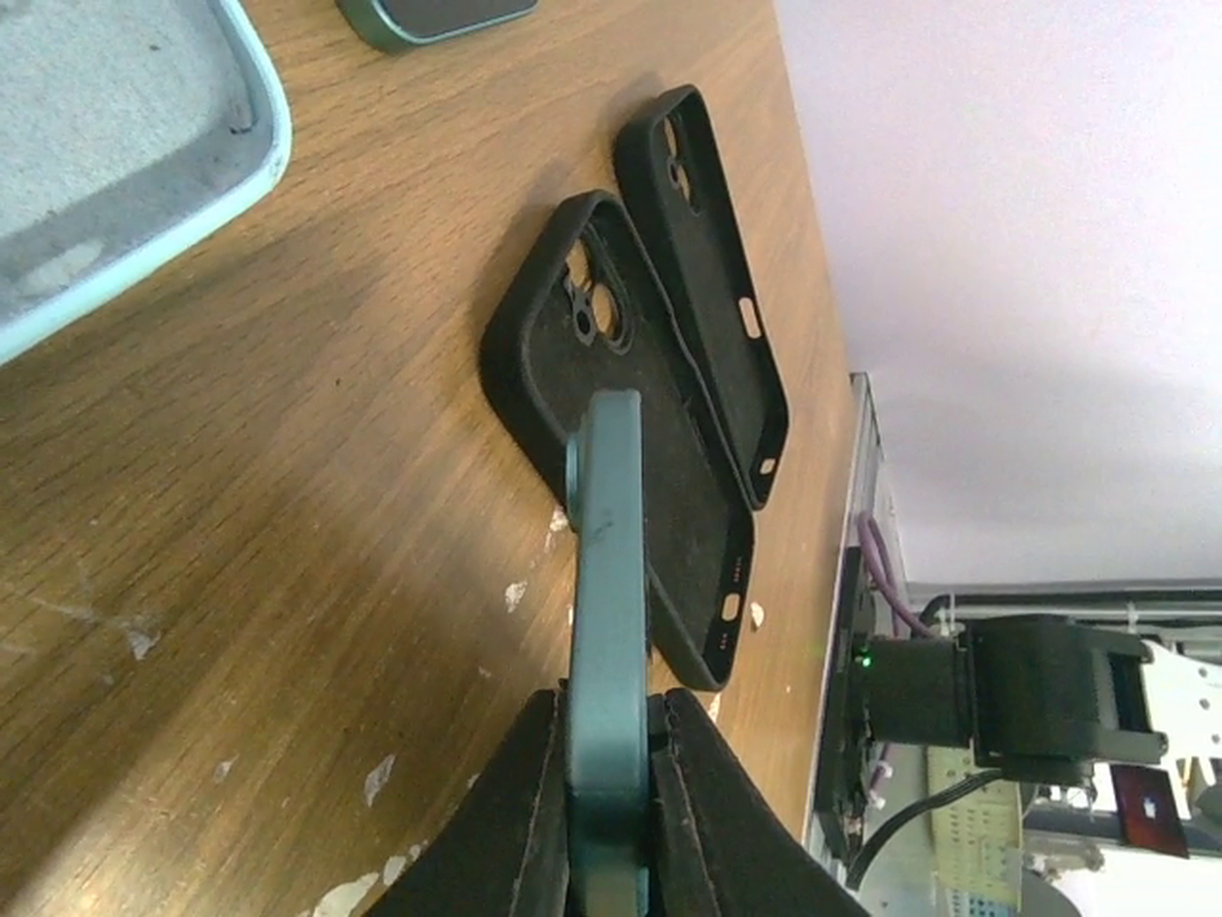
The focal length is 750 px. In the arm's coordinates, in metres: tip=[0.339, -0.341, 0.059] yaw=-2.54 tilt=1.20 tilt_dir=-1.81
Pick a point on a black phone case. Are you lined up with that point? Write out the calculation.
Black phone case: at (545, 352)
Where the gripper would land if it went straight down: (341, 719)
Offset right in the picture ≈ 0.049 m
Offset up in the picture ≈ 0.077 m
Picture right, in the arm's axes = (cos(yaw), sin(yaw)) = (cos(-2.54), sin(-2.54)) = (-0.824, -0.566)
Picture up, in the arm's axes = (-sin(yaw), cos(yaw)) = (0.566, -0.824)
Move = offset right * picture right + offset up * picture up = 0.049 * (-0.824, -0.566) + 0.077 * (0.566, -0.824) = (0.003, -0.091) m
New position = tip + move = (0.339, -0.341) + (0.003, -0.091) = (0.342, -0.432) m
Length of the move = sqrt(0.003^2 + (-0.091)^2) = 0.091 m
Lined up (within 0.02 m)? 0.091 >= 0.02, so no
